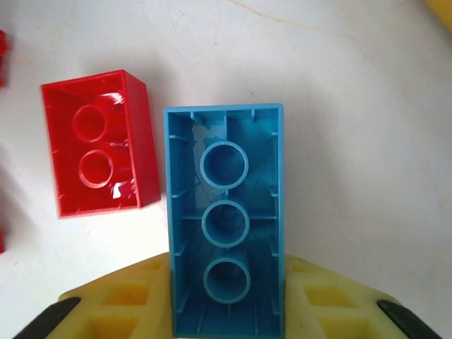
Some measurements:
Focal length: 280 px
Prompt: Before I pick it up, is the red lego near x=97, y=116 wider than 2.1cm?
Response: Yes.

